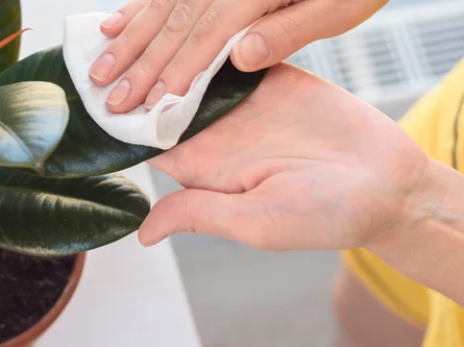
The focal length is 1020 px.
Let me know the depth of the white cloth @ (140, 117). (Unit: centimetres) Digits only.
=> 57.6
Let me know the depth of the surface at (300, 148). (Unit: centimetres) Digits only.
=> 64.1
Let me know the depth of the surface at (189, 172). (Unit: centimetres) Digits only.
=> 65.2
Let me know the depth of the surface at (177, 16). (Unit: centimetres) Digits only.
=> 63.7
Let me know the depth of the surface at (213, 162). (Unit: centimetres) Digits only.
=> 64.9
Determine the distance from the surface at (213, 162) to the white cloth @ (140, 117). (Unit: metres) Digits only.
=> 0.091
